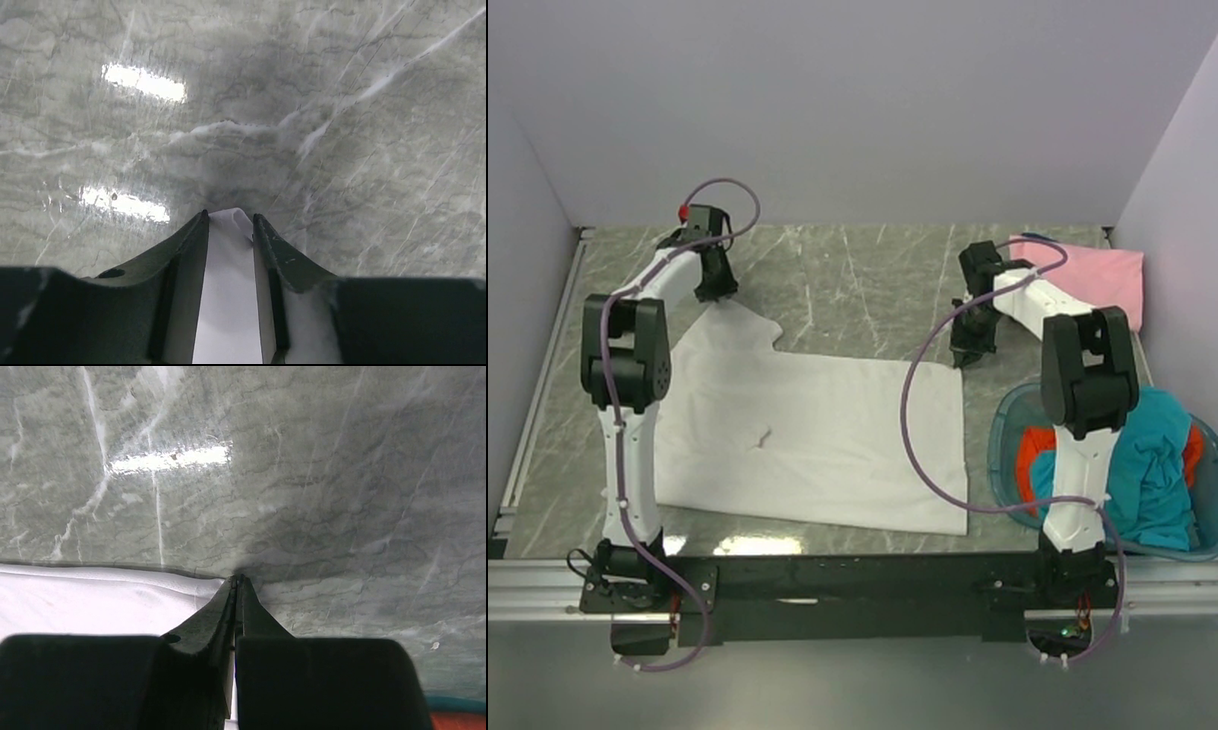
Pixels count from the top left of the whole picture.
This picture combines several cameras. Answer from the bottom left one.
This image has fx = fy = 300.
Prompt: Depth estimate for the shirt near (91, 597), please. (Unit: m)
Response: 0.180 meters.

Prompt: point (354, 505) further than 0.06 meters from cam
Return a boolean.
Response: True

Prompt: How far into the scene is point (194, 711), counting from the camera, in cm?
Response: 5.4 centimeters.

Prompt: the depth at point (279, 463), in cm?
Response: 10.9 centimeters.

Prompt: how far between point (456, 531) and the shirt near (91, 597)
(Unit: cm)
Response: 19.2 centimeters.

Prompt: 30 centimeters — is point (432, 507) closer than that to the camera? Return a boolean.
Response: True

